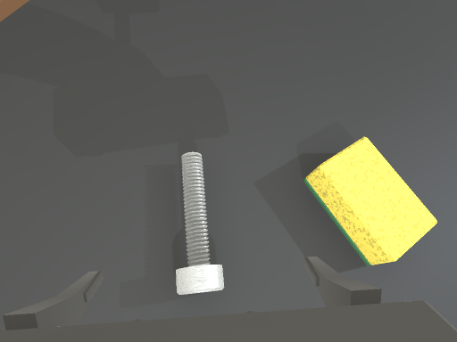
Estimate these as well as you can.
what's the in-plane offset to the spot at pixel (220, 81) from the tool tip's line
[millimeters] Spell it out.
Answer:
Right eleven millimetres, up one hundred four millimetres.
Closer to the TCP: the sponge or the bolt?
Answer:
The bolt.
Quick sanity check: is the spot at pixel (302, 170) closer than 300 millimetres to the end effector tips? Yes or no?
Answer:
Yes.
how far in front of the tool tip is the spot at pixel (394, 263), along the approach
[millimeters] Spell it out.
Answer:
One hundred thirty-seven millimetres.
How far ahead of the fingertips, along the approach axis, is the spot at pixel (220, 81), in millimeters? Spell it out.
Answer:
Two hundred thirty-two millimetres.
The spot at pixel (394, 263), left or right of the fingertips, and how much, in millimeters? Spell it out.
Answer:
Right one hundred eighty-five millimetres.
